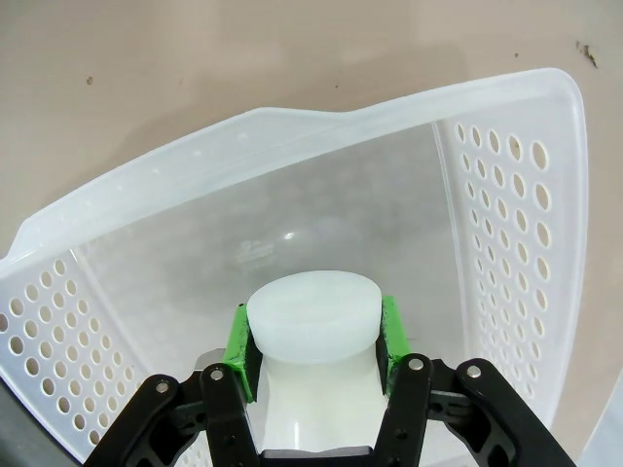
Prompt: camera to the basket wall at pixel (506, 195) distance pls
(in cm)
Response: 11 cm, roughly.

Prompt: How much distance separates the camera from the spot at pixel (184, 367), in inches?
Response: 7 in from the camera.

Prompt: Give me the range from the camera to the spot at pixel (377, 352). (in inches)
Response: The spot at pixel (377, 352) sits about 5 in away.

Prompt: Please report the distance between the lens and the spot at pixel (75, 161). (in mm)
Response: I'd estimate 137 mm.

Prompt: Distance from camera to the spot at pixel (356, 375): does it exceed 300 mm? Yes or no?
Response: No

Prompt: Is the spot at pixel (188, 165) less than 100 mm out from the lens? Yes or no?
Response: Yes

